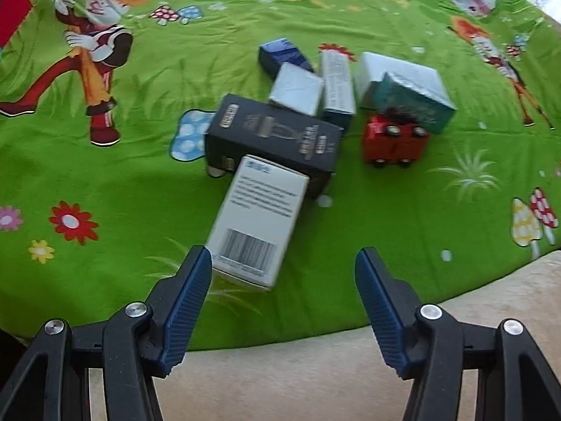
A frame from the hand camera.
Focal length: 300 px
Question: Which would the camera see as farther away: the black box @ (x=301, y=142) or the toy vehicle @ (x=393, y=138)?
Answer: The toy vehicle.

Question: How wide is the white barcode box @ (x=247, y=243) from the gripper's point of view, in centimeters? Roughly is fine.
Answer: About 4 cm.

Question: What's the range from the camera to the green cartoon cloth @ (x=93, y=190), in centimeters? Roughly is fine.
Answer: About 19 cm.

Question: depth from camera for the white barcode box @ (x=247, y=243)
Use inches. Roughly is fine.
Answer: About 6 in.

